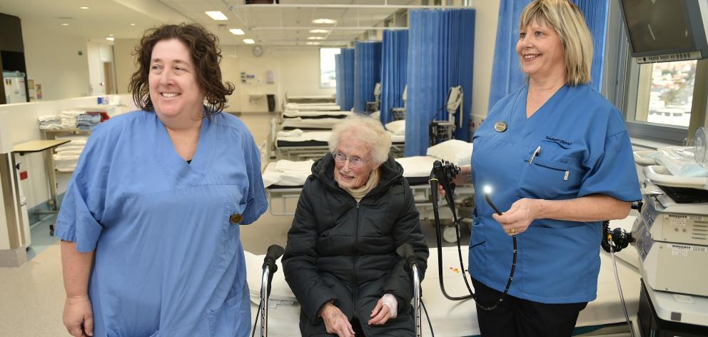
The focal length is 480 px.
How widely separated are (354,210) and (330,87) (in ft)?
57.8

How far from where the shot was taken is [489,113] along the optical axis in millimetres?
1651

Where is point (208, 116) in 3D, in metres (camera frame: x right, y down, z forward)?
(-0.43, -0.15, 1.40)

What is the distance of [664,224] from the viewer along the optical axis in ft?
5.11

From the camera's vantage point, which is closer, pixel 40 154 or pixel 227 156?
pixel 227 156

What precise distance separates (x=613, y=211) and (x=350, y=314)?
983 millimetres

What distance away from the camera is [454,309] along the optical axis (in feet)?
6.74

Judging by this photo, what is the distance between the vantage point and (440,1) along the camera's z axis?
771 cm

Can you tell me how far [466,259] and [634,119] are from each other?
1.79 m

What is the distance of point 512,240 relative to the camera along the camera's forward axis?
4.94 feet

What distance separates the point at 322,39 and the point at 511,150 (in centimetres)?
1300

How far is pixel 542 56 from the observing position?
4.61ft

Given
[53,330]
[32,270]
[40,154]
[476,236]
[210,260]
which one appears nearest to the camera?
[210,260]

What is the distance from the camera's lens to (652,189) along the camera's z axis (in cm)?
163

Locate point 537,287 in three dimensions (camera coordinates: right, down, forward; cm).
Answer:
(56, 36, 145)

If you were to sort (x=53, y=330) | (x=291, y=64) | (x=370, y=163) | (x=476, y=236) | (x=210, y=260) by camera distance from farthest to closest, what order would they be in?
(x=291, y=64) > (x=53, y=330) > (x=370, y=163) > (x=476, y=236) > (x=210, y=260)

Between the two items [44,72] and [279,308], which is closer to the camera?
[279,308]

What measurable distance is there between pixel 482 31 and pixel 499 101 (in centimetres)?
435

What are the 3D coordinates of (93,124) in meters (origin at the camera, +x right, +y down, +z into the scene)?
(-3.10, -0.52, 5.70)

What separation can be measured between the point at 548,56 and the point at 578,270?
64cm

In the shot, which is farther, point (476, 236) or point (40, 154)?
point (40, 154)

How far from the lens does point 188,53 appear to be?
1.31 metres

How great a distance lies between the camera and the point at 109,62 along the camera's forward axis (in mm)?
15414
